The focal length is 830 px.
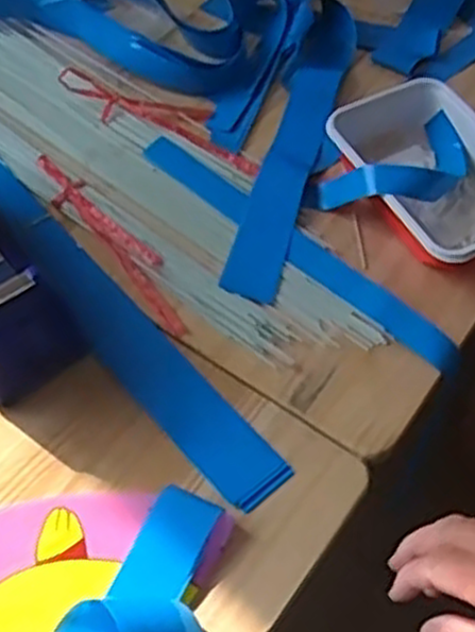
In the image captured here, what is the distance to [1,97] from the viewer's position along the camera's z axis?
709 mm

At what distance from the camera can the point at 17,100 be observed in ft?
2.314

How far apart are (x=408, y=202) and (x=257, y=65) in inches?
8.15

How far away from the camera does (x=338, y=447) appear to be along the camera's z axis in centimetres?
53.4

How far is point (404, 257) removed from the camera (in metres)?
0.618

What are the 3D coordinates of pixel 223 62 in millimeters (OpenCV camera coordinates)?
(-12, -224, 731)

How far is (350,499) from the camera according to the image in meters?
0.518

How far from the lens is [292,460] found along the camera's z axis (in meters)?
0.534

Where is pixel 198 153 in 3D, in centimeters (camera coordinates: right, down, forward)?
(-3.1, -13.2, 67.2)

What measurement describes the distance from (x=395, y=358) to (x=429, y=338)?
0.030 metres

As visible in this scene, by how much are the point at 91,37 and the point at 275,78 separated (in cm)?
16.7

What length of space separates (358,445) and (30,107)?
0.397 m

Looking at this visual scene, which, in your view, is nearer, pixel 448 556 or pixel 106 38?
pixel 448 556

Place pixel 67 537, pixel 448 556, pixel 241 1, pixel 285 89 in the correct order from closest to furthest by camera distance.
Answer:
pixel 448 556 → pixel 67 537 → pixel 285 89 → pixel 241 1

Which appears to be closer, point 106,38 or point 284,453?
point 284,453

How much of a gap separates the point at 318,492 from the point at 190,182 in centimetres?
27.4

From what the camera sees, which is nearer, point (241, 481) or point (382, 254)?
point (241, 481)

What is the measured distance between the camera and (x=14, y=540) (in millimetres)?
504

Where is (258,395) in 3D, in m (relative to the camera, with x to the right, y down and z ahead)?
(0.015, 0.053, 0.556)

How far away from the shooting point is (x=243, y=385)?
561mm

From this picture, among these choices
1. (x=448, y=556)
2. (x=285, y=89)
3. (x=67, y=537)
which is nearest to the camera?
(x=448, y=556)

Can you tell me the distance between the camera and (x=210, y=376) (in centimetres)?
56.5

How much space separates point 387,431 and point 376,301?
0.099 metres
